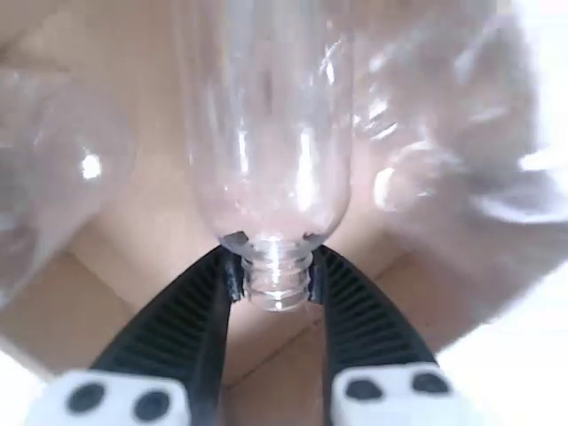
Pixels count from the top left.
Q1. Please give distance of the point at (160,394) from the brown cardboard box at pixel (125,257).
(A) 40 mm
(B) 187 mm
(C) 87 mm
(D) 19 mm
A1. (C)

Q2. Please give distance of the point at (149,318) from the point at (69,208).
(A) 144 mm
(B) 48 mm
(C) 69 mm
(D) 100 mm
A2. (C)

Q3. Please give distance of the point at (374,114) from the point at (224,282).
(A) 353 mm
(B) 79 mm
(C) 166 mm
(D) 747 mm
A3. (B)

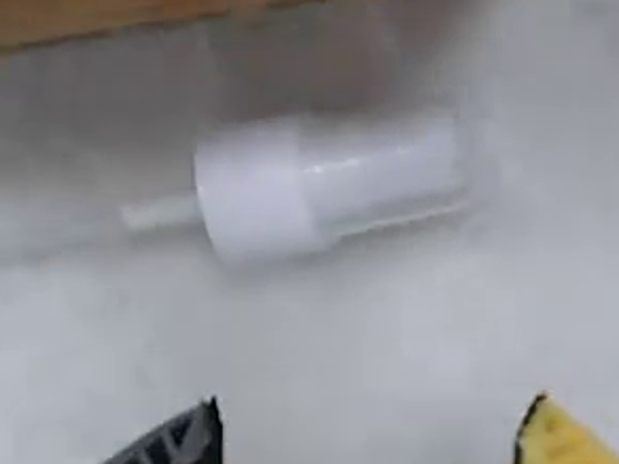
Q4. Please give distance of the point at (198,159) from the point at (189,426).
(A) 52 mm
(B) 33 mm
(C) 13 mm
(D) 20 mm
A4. (A)

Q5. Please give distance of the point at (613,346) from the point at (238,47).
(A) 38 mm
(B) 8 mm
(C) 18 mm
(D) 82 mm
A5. (D)

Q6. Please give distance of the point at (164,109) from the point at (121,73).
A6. 10 mm

